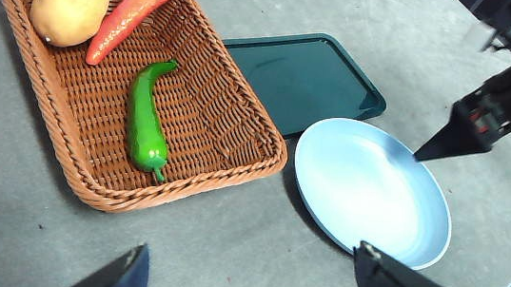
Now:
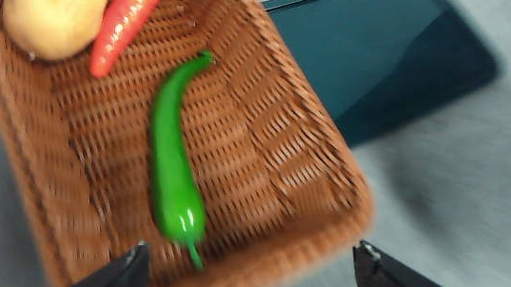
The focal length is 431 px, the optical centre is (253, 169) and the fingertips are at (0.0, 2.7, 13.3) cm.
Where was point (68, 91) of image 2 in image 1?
[67, 70]
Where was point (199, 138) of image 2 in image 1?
[163, 113]
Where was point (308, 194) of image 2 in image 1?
[241, 152]
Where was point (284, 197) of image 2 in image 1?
[223, 157]
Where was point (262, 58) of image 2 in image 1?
[213, 63]
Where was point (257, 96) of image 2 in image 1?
[207, 89]
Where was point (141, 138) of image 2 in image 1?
[120, 107]
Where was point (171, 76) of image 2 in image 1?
[146, 70]
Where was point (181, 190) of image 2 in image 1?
[152, 132]
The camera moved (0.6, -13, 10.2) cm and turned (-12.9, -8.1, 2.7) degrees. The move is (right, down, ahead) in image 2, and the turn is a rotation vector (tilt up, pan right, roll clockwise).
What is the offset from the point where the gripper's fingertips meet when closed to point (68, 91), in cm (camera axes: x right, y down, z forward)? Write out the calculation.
In image 1: (67, 70)
Lens distortion: small
Corrected for the turn = (67, 70) rotated by (12.9, 8.1, -2.7) degrees = (118, -23)
Parallax in y = -23 - 91 = -114 px
Pixels from centre = -23 - 169 = -192 px
Depth = (focal length · move down - pixels from centre · move ahead) / parallax = (431 · (-13) - (-192) · 10.2) / (-114) = (-5603 - (-1958.4)) / (-114) = -3644.6 / (-114) = 32.0 cm
Right of the camera = (x - centre x) · depth / focal length = (68 - 253) · 32.0 / 431 = -13.7 cm
Down from the camera = (y - centre y) · depth / focal length = (91 - 169) · 32.0 / 431 = -5.8 cm
From the fingertips = (right, down, depth) - fingertips = (-13.7, -5.8, 32.0) - (0.0, 2.7, 13.3) = (-13.7, -8.5, 18.7) cm
Between the fingers? no
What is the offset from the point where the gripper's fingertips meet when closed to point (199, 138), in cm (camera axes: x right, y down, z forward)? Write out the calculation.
In image 1: (163, 113)
Lens distortion: small
Corrected for the turn = (163, 113) rotated by (12.9, 8.1, -2.7) degrees = (217, 15)
Parallax in y = 15 - 138 = -123 px
Pixels from centre = 15 - 169 = -154 px
Depth = (focal length · move down - pixels from centre · move ahead) / parallax = (431 · (-13) - (-154) · 10.2) / (-123) = (-5603 - (-1570.8)) / (-123) = -4032.2 / (-123) = 32.8 cm
Right of the camera = (x - centre x) · depth / focal length = (199 - 253) · 32.8 / 431 = -4.1 cm
Down from the camera = (y - centre y) · depth / focal length = (138 - 169) · 32.8 / 431 = -2.4 cm
From the fingertips = (right, down, depth) - fingertips = (-4.1, -2.4, 32.8) - (0.0, 2.7, 13.3) = (-4.1, -5.1, 19.5) cm
Between the fingers? no
